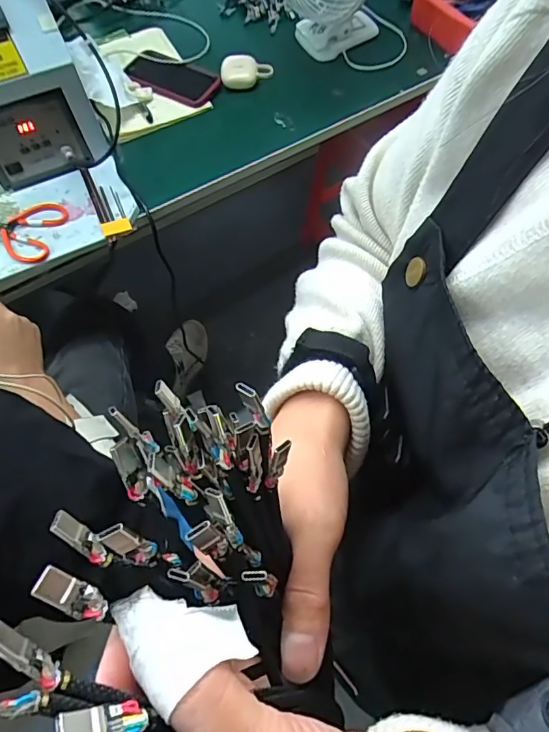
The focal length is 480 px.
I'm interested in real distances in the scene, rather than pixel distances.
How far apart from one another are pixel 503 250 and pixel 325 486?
0.402 feet

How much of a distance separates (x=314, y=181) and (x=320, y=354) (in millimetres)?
1200

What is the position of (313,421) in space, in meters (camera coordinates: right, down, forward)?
(0.019, 0.027, 0.238)

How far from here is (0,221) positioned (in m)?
0.703

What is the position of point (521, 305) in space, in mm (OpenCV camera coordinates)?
(100, -25, 191)

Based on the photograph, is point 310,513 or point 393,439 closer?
point 310,513

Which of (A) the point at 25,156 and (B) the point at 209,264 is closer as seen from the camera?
(A) the point at 25,156

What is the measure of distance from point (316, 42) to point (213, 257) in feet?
2.519

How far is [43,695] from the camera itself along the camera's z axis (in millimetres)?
118

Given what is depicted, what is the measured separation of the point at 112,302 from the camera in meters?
1.548

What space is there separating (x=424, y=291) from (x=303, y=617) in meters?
0.153

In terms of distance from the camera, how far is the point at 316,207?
4.830 feet

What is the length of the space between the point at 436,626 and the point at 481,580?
0.051 m

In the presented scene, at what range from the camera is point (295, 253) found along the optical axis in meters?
1.522

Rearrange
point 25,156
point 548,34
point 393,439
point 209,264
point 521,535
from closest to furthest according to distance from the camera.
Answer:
point 521,535
point 548,34
point 393,439
point 25,156
point 209,264

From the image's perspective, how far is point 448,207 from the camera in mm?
223

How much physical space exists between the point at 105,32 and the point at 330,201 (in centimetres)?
77.7

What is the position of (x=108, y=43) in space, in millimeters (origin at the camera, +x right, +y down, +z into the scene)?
(-292, -567, 833)

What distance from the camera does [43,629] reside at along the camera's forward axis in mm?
354

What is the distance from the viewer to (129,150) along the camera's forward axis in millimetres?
776

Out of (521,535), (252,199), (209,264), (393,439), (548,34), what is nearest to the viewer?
(521,535)

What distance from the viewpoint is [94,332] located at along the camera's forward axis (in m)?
1.549

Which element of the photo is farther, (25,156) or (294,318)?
(25,156)
